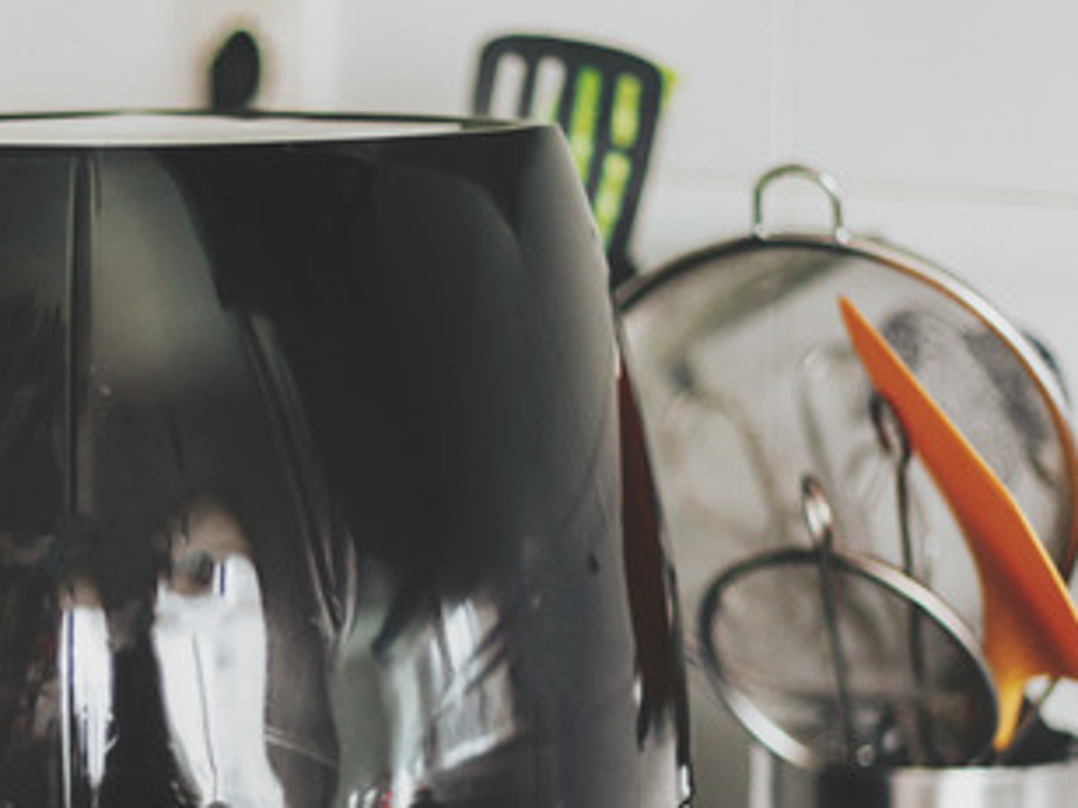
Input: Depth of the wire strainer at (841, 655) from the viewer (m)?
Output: That's 1.474 m.
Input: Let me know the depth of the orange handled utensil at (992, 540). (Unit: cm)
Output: I'd say 138.7 cm.
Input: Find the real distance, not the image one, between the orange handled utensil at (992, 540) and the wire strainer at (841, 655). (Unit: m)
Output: Estimated: 0.098 m.
